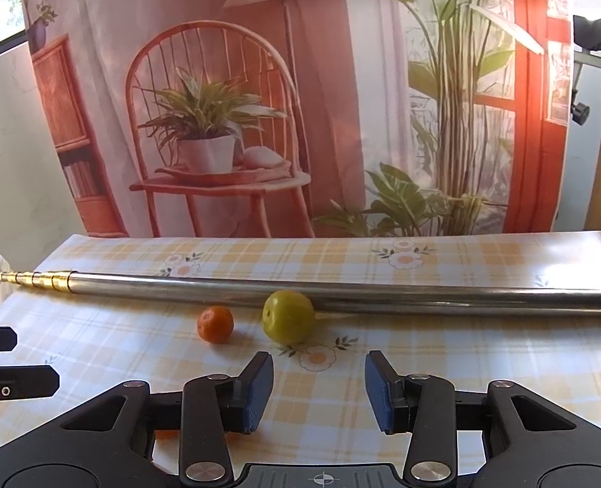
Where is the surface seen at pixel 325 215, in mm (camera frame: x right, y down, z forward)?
(51, -60, 803)

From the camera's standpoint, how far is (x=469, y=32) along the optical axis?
0.513m

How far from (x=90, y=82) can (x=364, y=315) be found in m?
0.835

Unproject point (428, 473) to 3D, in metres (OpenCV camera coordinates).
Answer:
(0.022, 0.039, 0.055)

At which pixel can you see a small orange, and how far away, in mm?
(215, 324), 336 mm

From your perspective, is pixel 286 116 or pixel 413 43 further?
pixel 286 116

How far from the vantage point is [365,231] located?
2.612 feet

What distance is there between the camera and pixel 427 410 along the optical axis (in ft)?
0.250

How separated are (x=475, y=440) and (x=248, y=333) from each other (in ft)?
0.730

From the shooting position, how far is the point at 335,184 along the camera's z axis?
76.4cm

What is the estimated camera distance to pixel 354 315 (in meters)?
0.352

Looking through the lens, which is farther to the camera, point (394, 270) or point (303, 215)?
point (303, 215)

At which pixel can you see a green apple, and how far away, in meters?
[287, 317], 0.314 meters

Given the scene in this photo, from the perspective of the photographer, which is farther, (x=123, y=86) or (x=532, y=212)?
(x=123, y=86)

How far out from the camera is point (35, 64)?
0.770 m

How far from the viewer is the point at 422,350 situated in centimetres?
30.1

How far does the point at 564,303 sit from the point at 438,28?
47.7 cm

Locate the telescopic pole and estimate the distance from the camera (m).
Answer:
(388, 294), 0.335 m

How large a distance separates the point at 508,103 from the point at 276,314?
0.535 meters

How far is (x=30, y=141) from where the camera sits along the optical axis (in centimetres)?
103.1
